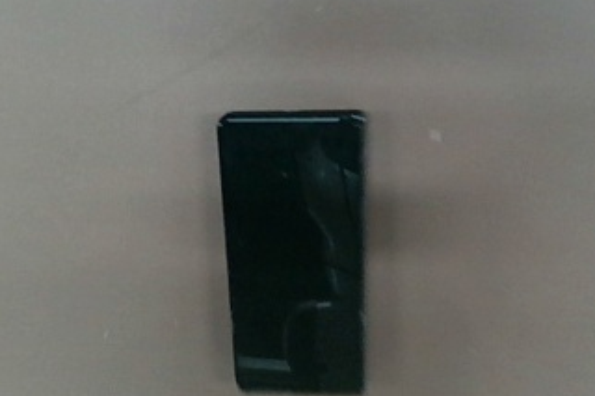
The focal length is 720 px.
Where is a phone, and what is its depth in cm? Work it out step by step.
Pixel: (294, 250)
Edges: (225, 252), (363, 252)
Apparent span = 363 - 225 = 138 px
Physical span: about 7.0 cm
Distance from the camera = focal length * physical span / apparent span = 720 * 7.0 / 138 = 36.5 cm
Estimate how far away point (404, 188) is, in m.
0.36
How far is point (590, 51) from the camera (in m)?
0.34
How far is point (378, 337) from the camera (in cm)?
39.4
